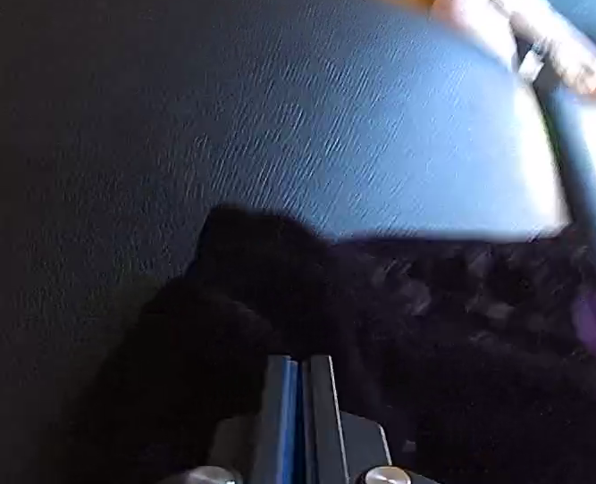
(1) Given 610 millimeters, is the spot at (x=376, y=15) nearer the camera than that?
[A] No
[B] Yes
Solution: B
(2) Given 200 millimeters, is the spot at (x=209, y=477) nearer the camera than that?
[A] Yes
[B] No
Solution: A
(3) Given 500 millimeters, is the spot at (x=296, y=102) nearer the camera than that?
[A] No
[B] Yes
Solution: B
